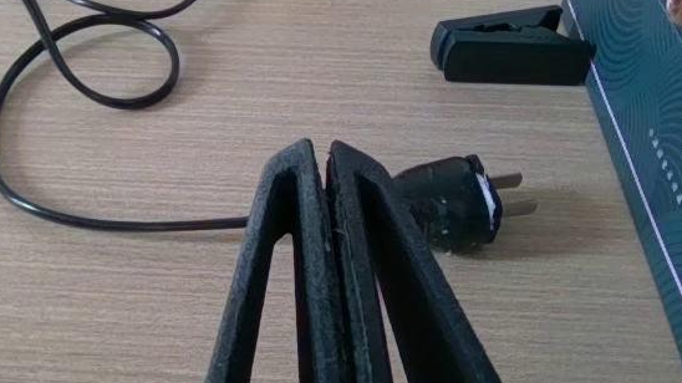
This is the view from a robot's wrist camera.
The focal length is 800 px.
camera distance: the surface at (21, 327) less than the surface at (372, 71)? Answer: Yes.
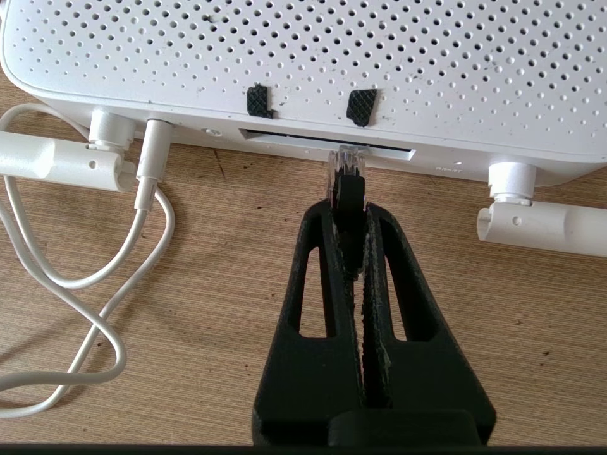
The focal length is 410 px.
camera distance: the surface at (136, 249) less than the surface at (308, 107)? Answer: No.
